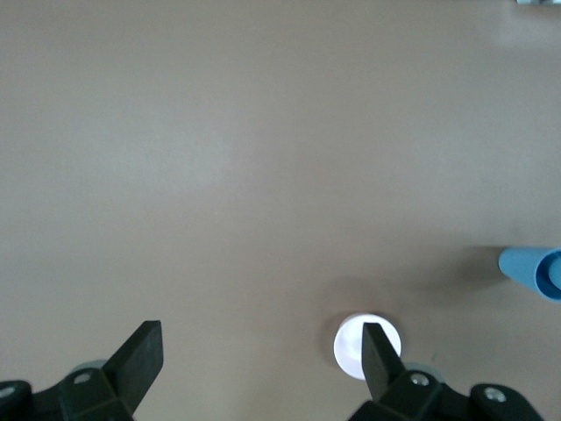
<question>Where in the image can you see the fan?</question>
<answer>I don't see the fan anywhere in the frame.</answer>
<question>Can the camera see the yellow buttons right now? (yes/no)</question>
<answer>no</answer>
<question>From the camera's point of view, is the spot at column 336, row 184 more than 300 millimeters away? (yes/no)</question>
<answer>yes</answer>
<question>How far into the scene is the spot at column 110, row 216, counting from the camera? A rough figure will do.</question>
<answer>646 millimeters or so.</answer>
